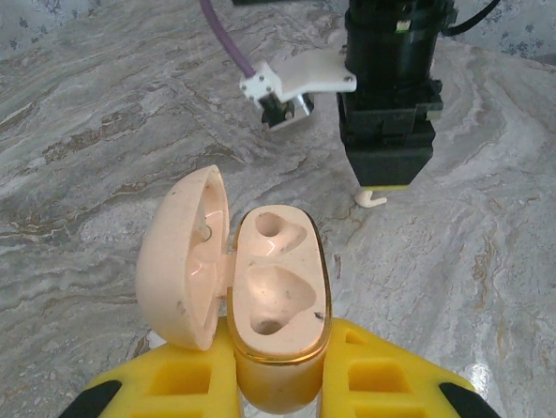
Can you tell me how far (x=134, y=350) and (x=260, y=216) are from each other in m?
0.211

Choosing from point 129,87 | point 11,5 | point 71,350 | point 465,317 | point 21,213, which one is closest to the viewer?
point 71,350

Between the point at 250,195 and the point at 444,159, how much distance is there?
0.711 ft

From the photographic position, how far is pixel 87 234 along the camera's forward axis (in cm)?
31.0

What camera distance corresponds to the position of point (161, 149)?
38.1cm

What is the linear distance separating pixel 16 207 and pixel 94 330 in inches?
5.88

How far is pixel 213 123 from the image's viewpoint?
41.3cm

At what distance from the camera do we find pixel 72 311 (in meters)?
0.268

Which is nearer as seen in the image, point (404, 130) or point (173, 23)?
point (404, 130)

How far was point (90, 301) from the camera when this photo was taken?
27.3cm

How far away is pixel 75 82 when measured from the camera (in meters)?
0.444

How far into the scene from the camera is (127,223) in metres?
0.321

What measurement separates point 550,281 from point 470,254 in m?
0.066

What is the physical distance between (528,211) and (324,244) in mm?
209

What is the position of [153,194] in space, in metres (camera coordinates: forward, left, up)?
(0.342, 0.117, 0.013)

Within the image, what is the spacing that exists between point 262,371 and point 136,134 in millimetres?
374

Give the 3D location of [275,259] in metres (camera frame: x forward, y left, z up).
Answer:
(0.083, 0.001, -0.011)

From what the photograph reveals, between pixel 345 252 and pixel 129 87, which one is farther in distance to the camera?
pixel 129 87

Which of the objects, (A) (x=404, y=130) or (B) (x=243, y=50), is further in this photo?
(B) (x=243, y=50)

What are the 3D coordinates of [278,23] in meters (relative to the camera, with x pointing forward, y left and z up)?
(0.575, -0.001, 0.293)

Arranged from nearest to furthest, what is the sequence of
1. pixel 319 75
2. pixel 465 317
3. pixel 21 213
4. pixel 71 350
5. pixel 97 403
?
pixel 97 403 → pixel 319 75 → pixel 71 350 → pixel 465 317 → pixel 21 213

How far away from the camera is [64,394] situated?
0.765 ft

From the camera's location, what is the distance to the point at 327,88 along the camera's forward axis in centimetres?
22.9
